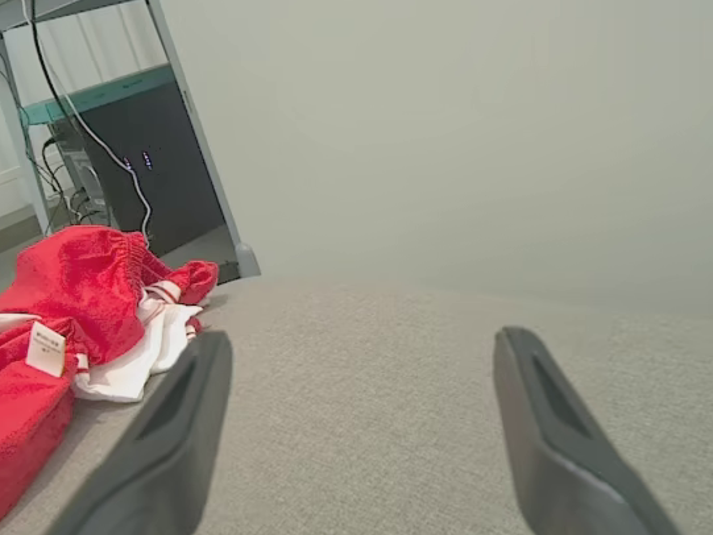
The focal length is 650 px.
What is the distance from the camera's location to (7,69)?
62.63 inches

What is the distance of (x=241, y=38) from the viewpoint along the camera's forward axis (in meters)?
0.89

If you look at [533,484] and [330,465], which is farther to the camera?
[330,465]

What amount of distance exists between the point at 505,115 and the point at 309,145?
302 millimetres

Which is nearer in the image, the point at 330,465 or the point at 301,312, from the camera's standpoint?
the point at 330,465

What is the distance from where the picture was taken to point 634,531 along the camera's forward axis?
0.225ft

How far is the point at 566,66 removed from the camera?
2.066 feet

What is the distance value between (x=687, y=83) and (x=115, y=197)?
1.51 m

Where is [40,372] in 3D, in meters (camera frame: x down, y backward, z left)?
(0.066, -0.404, 0.199)

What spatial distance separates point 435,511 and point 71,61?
8.278 feet

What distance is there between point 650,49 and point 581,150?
11.4cm

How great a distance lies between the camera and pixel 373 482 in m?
0.30

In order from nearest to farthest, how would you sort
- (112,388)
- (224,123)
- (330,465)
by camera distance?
(330,465) → (112,388) → (224,123)

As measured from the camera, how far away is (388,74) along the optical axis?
76.3cm

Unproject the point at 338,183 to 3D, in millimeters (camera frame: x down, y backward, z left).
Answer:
(-114, -891, 26)

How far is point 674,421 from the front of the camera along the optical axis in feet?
0.96

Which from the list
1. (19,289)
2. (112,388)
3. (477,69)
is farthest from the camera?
(477,69)

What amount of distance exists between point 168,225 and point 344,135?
1.19 metres

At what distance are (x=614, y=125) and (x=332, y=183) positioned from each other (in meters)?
0.39

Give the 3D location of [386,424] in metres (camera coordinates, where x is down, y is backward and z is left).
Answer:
(0.083, -0.339, -0.016)

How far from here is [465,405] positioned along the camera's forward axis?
0.34 meters

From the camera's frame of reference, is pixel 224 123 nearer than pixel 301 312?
No

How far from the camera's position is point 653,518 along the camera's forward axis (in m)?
0.07
